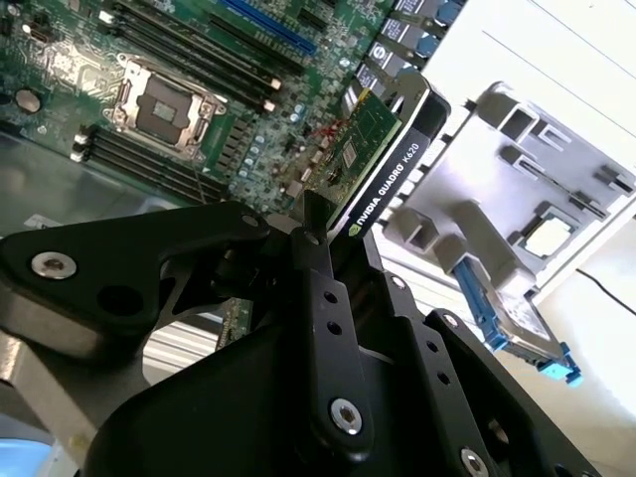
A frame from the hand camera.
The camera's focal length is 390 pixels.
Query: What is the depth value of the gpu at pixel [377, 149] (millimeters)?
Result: About 125 mm from the camera.
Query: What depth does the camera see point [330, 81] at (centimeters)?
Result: Depth: 36.4 cm.
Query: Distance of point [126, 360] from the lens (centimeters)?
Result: That's 6.7 cm.
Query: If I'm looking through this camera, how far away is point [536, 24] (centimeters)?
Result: It's roughly 36.4 cm from the lens.
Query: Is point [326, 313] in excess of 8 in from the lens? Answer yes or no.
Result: no
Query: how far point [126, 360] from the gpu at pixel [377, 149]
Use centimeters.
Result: Approximately 9.2 cm.
